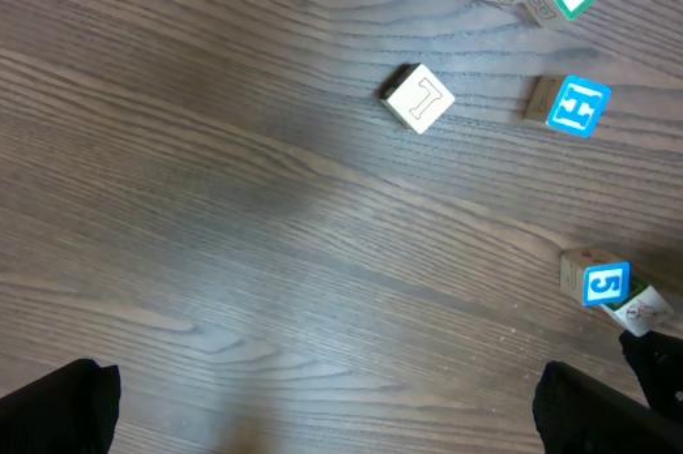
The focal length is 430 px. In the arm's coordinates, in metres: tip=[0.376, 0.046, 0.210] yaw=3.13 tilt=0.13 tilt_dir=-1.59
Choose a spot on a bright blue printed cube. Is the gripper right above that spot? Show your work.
Bright blue printed cube: at (571, 99)
Going straight down, the gripper lands at: (308, 185)
Offset right in the image ≈ 0.156 m
Offset up in the image ≈ 0.062 m
Image right, in the arm's axes = (cos(yaw), sin(yaw)) = (cos(3.13), sin(3.13)) = (-1.000, 0.012)
Image up, in the arm's axes = (-sin(yaw), cos(yaw)) = (-0.012, -1.000)
Move = offset right × image right + offset up × image up = 0.156 × (-1.000, 0.012) + 0.062 × (-0.012, -1.000) = (-0.157, -0.060) m
New position = tip + move = (0.376, 0.046) + (-0.157, -0.060) = (0.219, -0.014) m
Distance to move = √((-0.157)² + (-0.060)²) = 0.168 m
Lined up (within 0.02 m)? 0.168 ≥ 0.02, so no
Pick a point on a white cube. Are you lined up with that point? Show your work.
White cube: at (419, 98)
Going straight down, the gripper lands at: (308, 185)
Offset right in the image ≈ 0.065 m
Offset up in the image ≈ 0.061 m
Image right, in the arm's axes = (cos(yaw), sin(yaw)) = (cos(3.13), sin(3.13)) = (-1.000, 0.012)
Image up, in the arm's axes = (-sin(yaw), cos(yaw)) = (-0.012, -1.000)
Move = offset right × image right + offset up × image up = 0.065 × (-1.000, 0.012) + 0.061 × (-0.012, -1.000) = (-0.066, -0.060) m
New position = tip + move = (0.376, 0.046) + (-0.066, -0.060) = (0.310, -0.014) m
Distance to move = √((-0.066)² + (-0.060)²) = 0.089 m
Lined up (within 0.02 m)? 0.089 ≥ 0.02, so no
